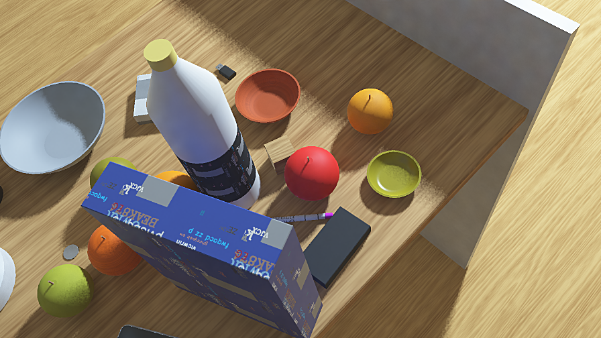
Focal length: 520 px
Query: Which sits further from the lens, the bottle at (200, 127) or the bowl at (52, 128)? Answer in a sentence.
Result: The farther one is the bowl.
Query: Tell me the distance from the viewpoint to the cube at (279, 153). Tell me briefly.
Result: About 30.2in.
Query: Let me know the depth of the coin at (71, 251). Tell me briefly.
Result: 30.4in or so.
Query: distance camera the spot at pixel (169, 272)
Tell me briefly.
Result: Approximately 24.8in.
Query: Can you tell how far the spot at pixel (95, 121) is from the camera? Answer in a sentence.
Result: Its depth is about 34.6in.
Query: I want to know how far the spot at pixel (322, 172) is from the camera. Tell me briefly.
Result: Maybe 27.8in.
